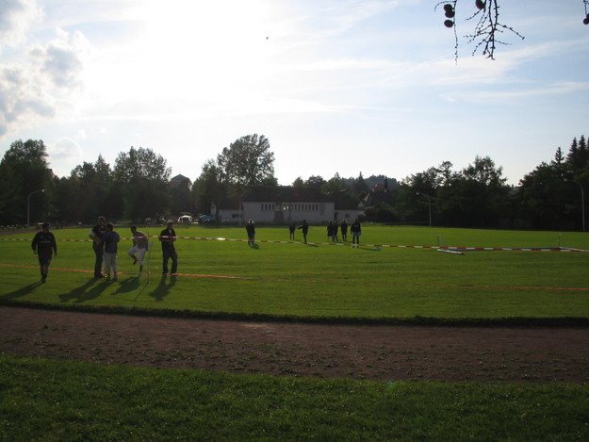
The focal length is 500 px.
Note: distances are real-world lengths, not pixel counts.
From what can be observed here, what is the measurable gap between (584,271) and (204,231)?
47.7 m

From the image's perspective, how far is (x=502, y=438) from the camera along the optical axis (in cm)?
488

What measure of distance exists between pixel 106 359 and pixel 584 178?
279 feet

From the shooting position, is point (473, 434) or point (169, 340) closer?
point (473, 434)

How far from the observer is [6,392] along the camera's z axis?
5.99 m

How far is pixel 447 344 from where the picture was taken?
8508 mm

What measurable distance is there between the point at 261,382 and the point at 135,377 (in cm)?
164

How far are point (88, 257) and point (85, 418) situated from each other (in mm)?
21061

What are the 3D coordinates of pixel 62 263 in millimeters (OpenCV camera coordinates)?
(-10124, 1852, 21953)

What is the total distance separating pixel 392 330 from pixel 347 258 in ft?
47.9

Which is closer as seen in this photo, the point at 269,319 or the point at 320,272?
the point at 269,319

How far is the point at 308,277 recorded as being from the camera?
17.2m

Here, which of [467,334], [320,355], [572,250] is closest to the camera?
[320,355]

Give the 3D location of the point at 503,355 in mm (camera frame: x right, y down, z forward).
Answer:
(3220, 2074, 7738)

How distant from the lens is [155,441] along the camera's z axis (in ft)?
16.0

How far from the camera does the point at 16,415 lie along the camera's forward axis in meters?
5.42

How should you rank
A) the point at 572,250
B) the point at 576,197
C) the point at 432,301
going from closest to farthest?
the point at 432,301
the point at 572,250
the point at 576,197

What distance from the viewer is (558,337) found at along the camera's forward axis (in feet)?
29.8

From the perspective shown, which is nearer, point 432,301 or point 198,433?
point 198,433

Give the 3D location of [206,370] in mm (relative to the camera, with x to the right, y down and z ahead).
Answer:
(-1199, 2050, 6879)

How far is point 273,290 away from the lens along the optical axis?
14102 mm

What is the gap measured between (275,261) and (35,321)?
43.2ft

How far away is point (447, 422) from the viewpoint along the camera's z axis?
5.20m
